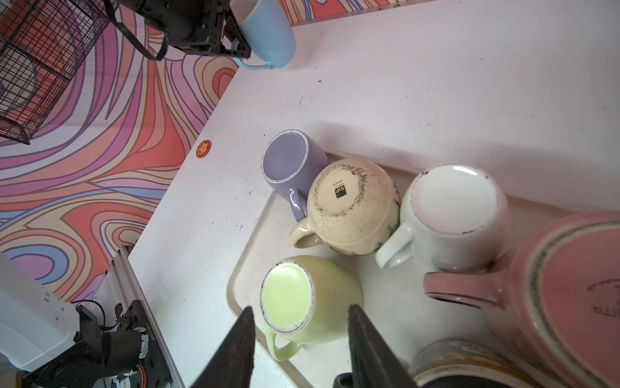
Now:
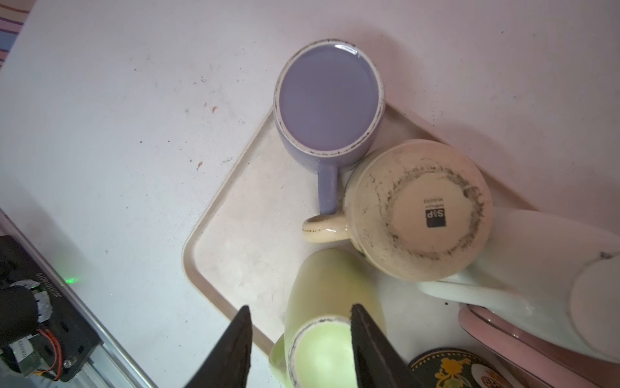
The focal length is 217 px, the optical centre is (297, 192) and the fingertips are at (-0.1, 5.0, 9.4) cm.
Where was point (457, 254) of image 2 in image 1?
[356, 208]
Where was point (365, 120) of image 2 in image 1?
[301, 158]
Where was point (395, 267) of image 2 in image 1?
[329, 232]
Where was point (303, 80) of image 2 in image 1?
[273, 151]
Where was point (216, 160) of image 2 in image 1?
[250, 221]
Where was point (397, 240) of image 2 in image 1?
[322, 211]
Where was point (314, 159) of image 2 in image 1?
[280, 185]
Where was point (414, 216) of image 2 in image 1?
[329, 194]
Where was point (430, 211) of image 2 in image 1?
[337, 189]
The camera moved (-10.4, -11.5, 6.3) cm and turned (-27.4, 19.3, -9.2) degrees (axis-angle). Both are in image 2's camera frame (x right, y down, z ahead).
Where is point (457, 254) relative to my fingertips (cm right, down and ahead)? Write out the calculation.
In image 1: (356, 208)
Lens distortion: small
With the camera's turn undone = (356, 208) rotated by (27.4, -19.3, 9.2) degrees = (287, 104)
Shift in x = 287 − 457 = -170 px
Pixels from centre = 287 − 297 = -10 px
Depth = (focal length × move right − pixels from centre × move ahead) ÷ shift = (217 × (-10.4) − (-10) × 6.3) ÷ (-170) = (-2256.8 − (-63)) ÷ (-170) = -2193.8 ÷ (-170) = 12.9 cm
Right of the camera ≈ 9.5 cm
Down from the camera ≈ 3.4 cm
From the fingertips = (right, down, depth) − fingertips = (9.5, 3.4, 12.9) − (-0.1, 5.0, 9.4) = (9.6, -1.6, 3.5) cm
Between the fingers? no
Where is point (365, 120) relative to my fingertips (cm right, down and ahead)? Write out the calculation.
In image 1: (301, 158)
Lens distortion: small
With the camera's turn undone = (301, 158) rotated by (27.4, -19.3, 9.2) degrees = (234, 21)
Shift in x = 234 − 365 = -131 px
Pixels from centre = 234 − 297 = -63 px
Depth = (focal length × move right − pixels from centre × move ahead) ÷ shift = (217 × (-10.4) − (-63) × 6.3) ÷ (-131) = (-2256.8 − (-396.9)) ÷ (-131) = -1859.9 ÷ (-131) = 14.2 cm
Right of the camera ≈ 4.4 cm
Down from the camera ≈ -4.5 cm
From the fingertips = (right, down, depth) − fingertips = (4.4, -4.5, 14.2) − (-0.1, 5.0, 9.4) = (4.5, -9.5, 4.8) cm
Between the fingers? no
